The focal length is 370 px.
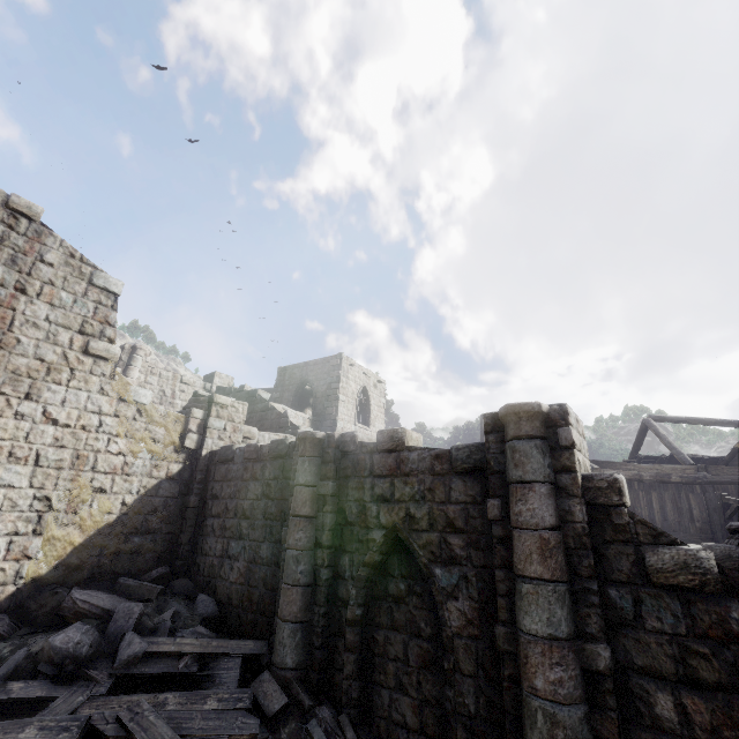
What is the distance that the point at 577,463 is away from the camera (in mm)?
5281

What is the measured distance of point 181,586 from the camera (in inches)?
373

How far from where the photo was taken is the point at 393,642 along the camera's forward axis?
6.46m

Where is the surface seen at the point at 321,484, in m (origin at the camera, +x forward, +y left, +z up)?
(7.85, 1.02, -2.44)

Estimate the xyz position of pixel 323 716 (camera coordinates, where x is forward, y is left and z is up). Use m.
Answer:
(6.17, 0.76, -5.80)

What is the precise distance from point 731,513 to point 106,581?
20.2 m

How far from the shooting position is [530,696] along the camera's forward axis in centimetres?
447

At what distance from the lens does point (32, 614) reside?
7.70 metres

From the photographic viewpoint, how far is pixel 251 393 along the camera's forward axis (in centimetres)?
1953

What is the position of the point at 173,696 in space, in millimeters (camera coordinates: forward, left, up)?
(5973, 3164, -5291)

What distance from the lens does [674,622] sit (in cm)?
434

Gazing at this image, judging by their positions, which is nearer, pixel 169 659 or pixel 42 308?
pixel 169 659

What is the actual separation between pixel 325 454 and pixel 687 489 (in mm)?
17737

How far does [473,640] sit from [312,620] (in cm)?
311

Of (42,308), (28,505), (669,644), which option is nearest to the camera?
(669,644)

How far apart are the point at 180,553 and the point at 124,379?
5010mm

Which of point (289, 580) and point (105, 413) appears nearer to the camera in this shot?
point (289, 580)

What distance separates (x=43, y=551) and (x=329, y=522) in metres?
6.44

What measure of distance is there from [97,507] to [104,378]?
325 cm

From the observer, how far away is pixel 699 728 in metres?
3.98

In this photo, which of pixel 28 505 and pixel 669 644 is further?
pixel 28 505

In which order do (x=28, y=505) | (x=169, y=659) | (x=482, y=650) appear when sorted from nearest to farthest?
(x=482, y=650) < (x=169, y=659) < (x=28, y=505)

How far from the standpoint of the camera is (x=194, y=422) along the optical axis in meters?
11.3
